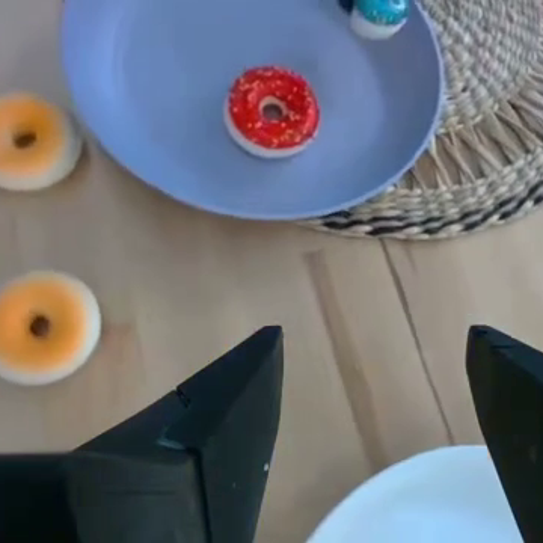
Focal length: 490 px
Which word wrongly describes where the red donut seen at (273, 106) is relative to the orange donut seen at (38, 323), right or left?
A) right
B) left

B

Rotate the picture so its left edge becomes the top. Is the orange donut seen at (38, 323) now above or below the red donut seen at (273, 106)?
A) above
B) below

A

